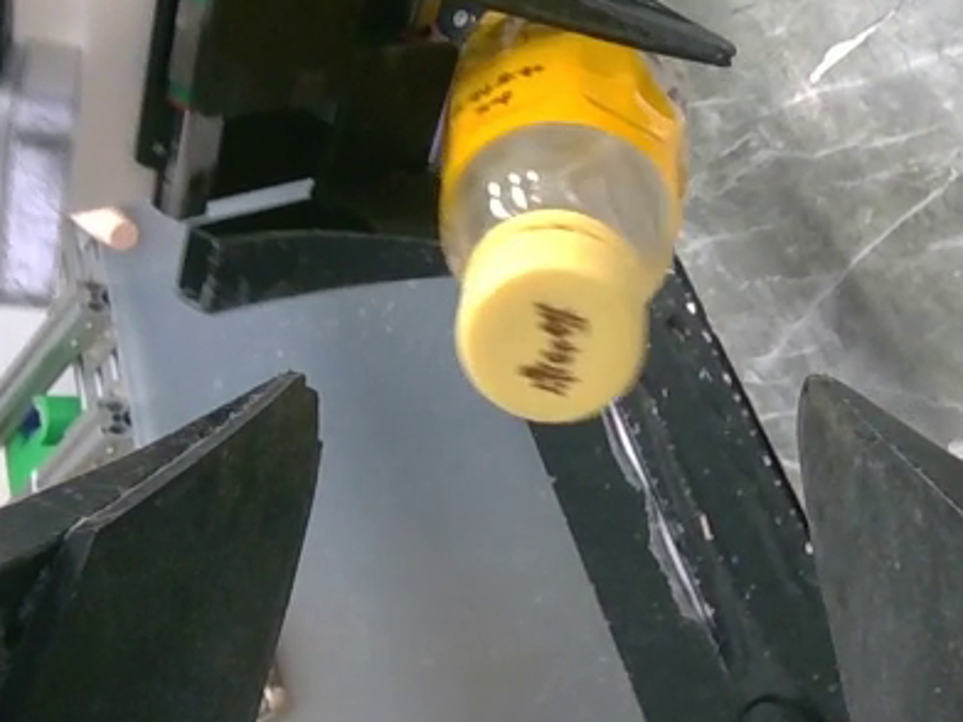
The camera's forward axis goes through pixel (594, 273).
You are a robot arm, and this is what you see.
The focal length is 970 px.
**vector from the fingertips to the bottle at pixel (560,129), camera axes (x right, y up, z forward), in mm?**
(-1, 46, 35)

